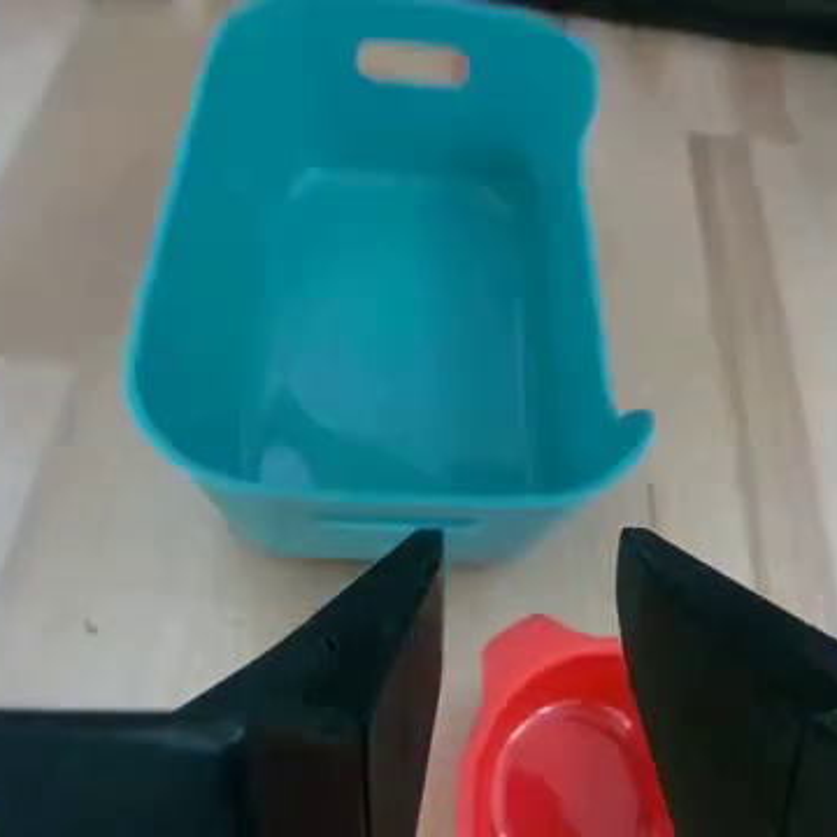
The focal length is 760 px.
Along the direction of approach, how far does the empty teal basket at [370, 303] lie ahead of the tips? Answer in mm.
138 millimeters
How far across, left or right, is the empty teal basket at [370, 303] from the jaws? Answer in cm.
left: 3.8 centimeters
